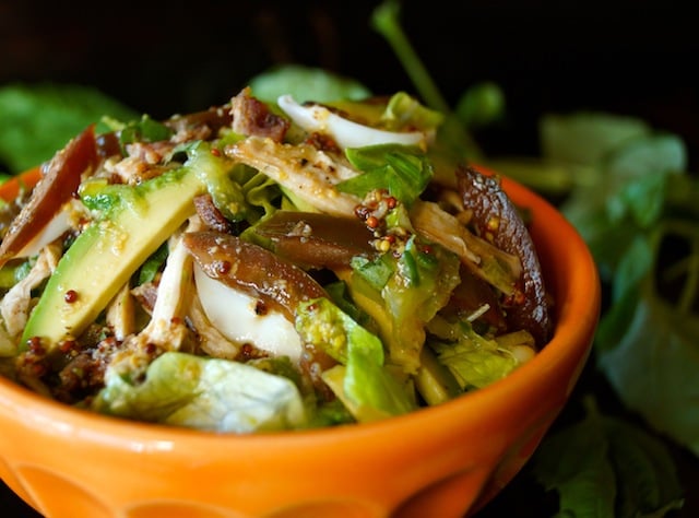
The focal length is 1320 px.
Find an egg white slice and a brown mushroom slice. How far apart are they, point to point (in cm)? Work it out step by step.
Egg white slice: pixel (246, 318), depth: about 34.0 cm
Brown mushroom slice: pixel (509, 240), depth: about 36.9 cm
Offset across the image: about 7.4 cm
Depth offset = 36.9 - 34.0 = 2.9 cm
Straight-line distance = sqrt(offset across the image^2 + depth offset^2) = sqrt(7.4^2 + 2.9^2) = 7.9 cm
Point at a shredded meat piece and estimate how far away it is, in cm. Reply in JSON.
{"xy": [256, 118], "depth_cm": 37.1}
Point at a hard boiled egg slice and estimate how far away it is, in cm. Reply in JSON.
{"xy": [344, 127], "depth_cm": 38.0}
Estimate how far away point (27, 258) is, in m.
0.37
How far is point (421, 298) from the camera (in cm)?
33.5
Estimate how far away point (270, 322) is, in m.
0.34
